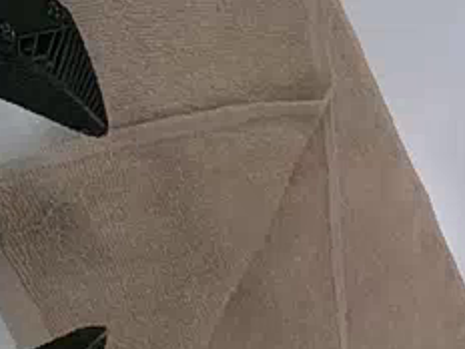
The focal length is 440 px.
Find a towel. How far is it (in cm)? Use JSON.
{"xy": [223, 231], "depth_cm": 26.1}
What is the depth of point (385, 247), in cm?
33.0
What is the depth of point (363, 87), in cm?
31.6
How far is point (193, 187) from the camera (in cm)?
25.3
